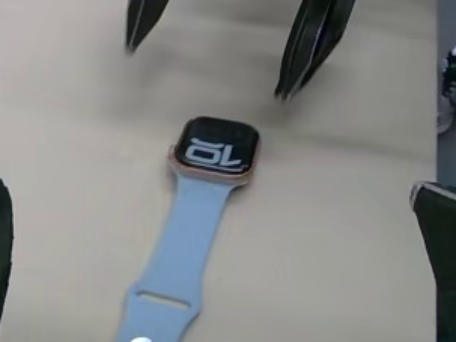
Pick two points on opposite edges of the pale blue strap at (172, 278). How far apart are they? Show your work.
True size ≈ 2.3 cm
Opposite edges: (146, 267), (200, 291)
Apparent size = √((200 - 146)² + (291 - 267)²) = 59 px
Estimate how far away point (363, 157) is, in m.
0.267
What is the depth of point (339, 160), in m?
0.267
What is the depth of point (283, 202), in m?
0.251
